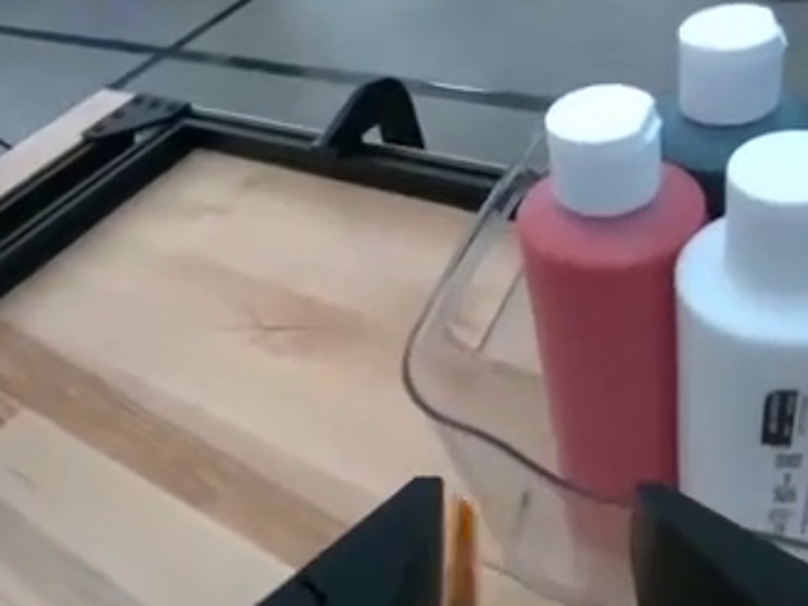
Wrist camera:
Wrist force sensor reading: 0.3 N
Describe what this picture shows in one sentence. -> Capped bottles stand in a clear plastic container on a wooden surface with a black frame along its edges, with dark gripper fingers at the bottom of the view.
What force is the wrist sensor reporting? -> The wrist sensor is reporting a force of 0.3 N.
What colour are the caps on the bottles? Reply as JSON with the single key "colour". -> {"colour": "white"}
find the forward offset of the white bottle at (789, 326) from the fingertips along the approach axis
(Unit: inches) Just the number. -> 2.6
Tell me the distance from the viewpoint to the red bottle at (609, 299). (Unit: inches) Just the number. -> 8.0
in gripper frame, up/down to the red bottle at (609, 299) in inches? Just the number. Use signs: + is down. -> -0.1
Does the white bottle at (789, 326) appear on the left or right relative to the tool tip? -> right
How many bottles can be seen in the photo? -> Three bottles
